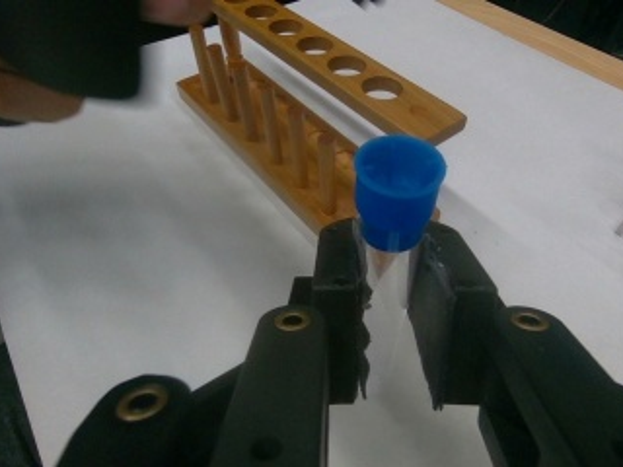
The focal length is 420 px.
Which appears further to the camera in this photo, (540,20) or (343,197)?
(540,20)

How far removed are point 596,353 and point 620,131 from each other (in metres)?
0.219

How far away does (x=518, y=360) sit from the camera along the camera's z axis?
0.191 feet

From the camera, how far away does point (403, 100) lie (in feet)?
0.722

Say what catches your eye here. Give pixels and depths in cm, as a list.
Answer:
- blue cap (400,193): 6.2 cm

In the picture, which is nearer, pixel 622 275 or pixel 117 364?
pixel 117 364

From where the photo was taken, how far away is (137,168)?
32.1cm

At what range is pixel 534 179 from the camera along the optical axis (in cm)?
29.9

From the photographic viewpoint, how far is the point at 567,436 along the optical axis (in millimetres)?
44

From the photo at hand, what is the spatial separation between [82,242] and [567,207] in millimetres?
323

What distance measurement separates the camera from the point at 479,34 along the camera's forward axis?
0.444 metres

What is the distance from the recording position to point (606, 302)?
23.3cm

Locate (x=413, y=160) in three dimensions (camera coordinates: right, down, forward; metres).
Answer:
(0.016, -0.011, 0.065)

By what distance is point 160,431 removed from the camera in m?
0.053

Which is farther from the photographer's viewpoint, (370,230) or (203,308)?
(203,308)

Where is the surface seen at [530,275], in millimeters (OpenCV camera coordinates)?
(133, 25, 247)

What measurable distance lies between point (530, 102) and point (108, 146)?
356 millimetres

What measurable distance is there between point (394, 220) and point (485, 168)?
27.5 cm
